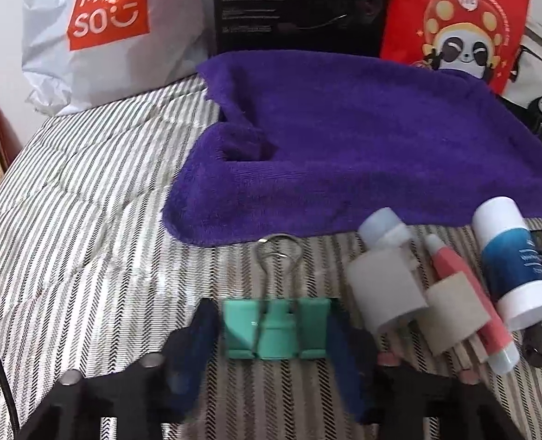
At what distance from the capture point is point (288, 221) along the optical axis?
145mm

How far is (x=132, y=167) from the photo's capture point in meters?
0.191

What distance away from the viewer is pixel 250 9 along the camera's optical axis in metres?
0.261

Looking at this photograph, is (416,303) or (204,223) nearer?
(416,303)

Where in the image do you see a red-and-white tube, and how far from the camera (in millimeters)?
[491, 325], 99 millimeters

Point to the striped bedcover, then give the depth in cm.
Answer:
(88, 235), 15.0 cm

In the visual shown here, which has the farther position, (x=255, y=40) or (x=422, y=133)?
(x=255, y=40)

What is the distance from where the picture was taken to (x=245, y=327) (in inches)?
4.30

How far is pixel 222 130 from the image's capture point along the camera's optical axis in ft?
0.493

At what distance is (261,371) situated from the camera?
0.105 meters

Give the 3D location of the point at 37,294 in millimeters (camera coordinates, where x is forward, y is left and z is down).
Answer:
(122, 138, 42)

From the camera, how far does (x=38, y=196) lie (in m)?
0.174

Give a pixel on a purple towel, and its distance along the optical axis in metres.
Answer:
(357, 143), 0.205 metres

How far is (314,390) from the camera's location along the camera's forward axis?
100mm

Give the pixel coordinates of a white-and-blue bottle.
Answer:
(513, 263)

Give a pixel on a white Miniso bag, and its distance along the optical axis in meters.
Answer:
[106,13], 0.177 meters

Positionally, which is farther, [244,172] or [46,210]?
[46,210]

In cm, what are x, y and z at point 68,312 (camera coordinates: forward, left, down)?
(11.6, 10.7, 4.8)

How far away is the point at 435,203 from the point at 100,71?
31.8 centimetres

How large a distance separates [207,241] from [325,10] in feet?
0.990

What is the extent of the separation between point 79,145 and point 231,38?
0.209 m

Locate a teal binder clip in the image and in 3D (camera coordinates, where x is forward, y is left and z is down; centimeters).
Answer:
[277, 328], at (10.9, -0.2, 4.4)

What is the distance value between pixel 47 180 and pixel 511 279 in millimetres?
334
